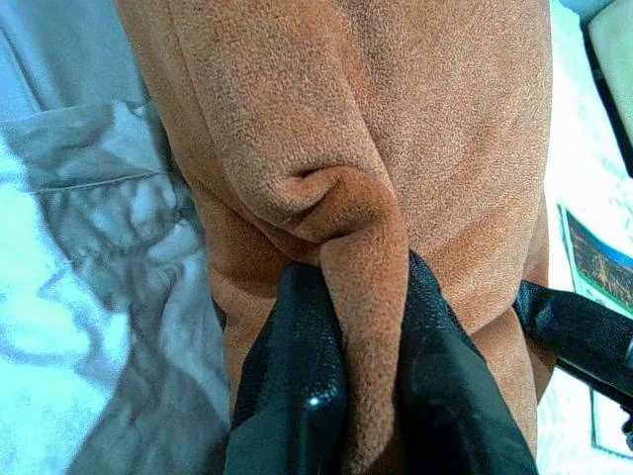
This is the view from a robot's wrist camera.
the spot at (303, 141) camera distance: 6.8 centimeters.
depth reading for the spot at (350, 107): 7.2 centimeters.
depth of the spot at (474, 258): 10.9 centimeters.
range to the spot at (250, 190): 7.1 centimeters.
